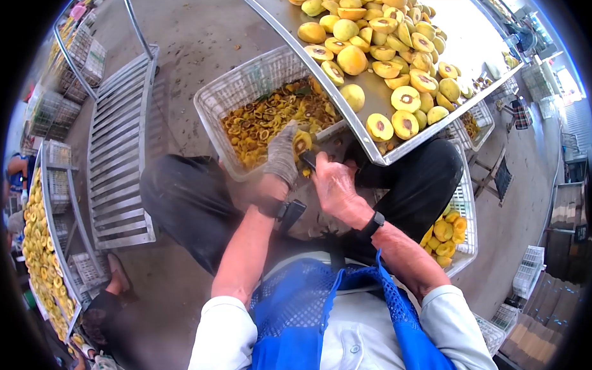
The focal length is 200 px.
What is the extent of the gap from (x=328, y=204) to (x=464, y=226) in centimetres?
69.9

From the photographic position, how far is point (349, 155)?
752 mm

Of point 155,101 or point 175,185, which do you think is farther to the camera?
point 155,101

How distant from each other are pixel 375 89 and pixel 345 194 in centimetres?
29.8

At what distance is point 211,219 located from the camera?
34.1 centimetres

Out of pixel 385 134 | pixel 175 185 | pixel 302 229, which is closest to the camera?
pixel 175 185

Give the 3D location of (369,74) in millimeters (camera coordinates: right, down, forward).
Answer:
(192, -295, 434)

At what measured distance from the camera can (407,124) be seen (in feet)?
1.258

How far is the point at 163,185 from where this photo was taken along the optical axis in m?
0.293

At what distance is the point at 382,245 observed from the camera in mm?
324

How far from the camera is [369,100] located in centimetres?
43.8

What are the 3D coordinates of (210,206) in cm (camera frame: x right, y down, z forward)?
(-16.3, 4.0, 34.9)

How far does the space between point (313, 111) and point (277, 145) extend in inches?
17.28

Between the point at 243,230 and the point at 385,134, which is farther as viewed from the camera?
the point at 385,134

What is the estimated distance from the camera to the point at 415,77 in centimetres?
36.5

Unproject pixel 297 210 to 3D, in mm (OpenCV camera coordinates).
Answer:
(3, 50, 379)

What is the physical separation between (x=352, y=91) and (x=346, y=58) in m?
0.088

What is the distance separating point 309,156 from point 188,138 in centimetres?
68.0

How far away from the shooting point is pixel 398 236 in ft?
1.054

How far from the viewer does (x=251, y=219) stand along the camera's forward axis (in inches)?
13.73

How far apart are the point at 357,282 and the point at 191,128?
0.908 metres

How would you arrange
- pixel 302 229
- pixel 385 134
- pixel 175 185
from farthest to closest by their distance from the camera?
pixel 302 229
pixel 385 134
pixel 175 185

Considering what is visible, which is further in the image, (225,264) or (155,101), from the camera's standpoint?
(155,101)
